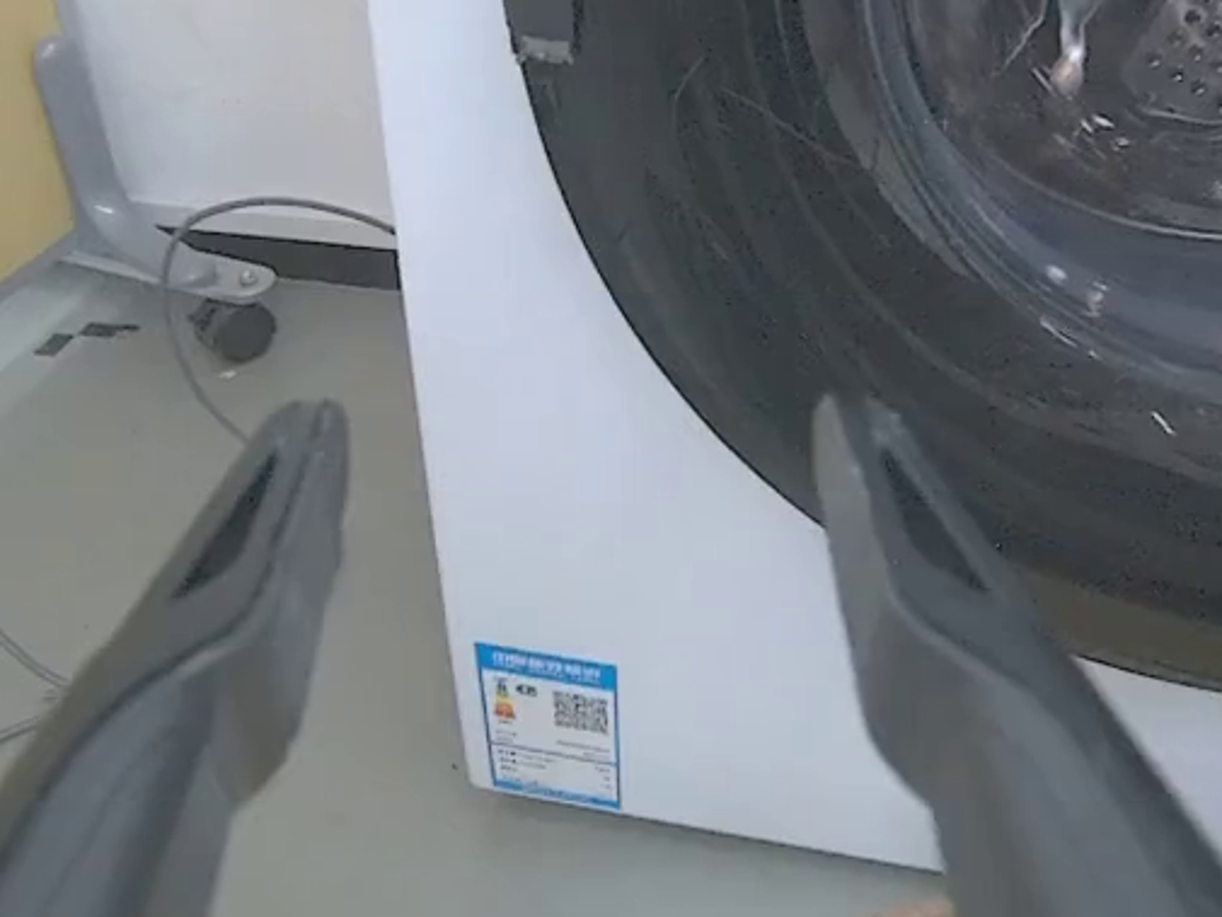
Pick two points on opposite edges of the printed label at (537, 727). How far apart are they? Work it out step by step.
Real size ≈ 6.9 cm
Endpoints: (485, 727), (618, 727)
Size in pixels = 618 - 485 = 133 px
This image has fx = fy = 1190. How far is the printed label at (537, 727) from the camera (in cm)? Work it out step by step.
Distance = focal length · real size / size in pixels = 1190 · 6.9 / 133 = 61.7 cm
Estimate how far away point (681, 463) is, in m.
0.467
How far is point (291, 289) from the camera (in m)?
1.143
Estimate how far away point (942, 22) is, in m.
0.380
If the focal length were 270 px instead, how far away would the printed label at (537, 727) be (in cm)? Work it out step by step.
Distance = focal length · real size / size in pixels = 270 · 6.9 / 133 = 14.0 cm
